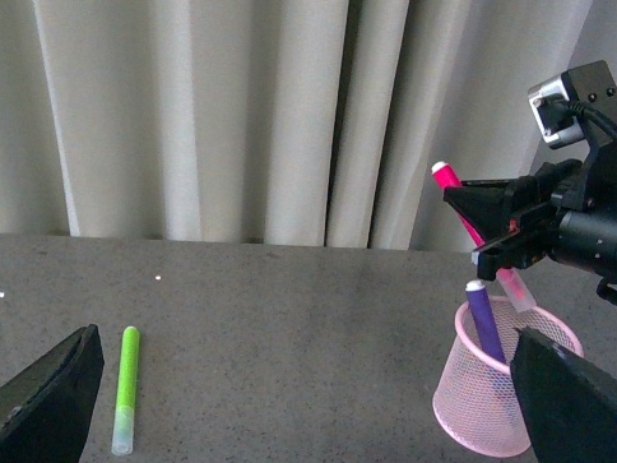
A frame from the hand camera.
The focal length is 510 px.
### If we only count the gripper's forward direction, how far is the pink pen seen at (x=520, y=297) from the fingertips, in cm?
24.4

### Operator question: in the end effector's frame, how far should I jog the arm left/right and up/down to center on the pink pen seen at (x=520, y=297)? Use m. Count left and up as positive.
[-0.199, -0.168]

